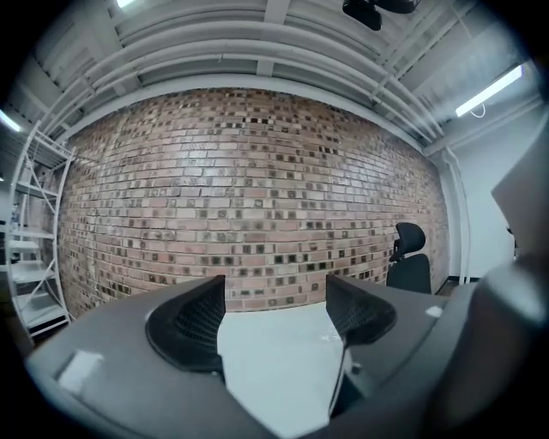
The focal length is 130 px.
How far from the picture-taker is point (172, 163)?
604 millimetres

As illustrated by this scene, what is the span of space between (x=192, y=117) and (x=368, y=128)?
1.558 meters

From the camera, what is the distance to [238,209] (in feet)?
2.116

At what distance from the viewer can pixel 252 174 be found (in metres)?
0.687

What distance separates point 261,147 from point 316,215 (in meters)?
0.524

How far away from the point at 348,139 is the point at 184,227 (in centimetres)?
130.7

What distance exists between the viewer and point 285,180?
2.358 ft

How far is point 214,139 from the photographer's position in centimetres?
67.2

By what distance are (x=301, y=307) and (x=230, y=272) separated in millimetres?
430

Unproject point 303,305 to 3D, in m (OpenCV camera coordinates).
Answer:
(0.153, 0.504, 0.629)

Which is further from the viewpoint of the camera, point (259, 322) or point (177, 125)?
point (177, 125)

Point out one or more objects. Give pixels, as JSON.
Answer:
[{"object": "table", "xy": [275, 361]}]

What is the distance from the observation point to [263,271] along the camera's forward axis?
2.048 feet

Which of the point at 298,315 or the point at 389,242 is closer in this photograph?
the point at 298,315

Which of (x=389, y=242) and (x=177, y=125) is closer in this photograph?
(x=177, y=125)

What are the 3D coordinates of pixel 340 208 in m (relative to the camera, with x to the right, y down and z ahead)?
(0.412, -0.045, 0.764)

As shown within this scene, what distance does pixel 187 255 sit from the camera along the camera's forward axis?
1.835 ft

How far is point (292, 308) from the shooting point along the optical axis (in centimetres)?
61.1
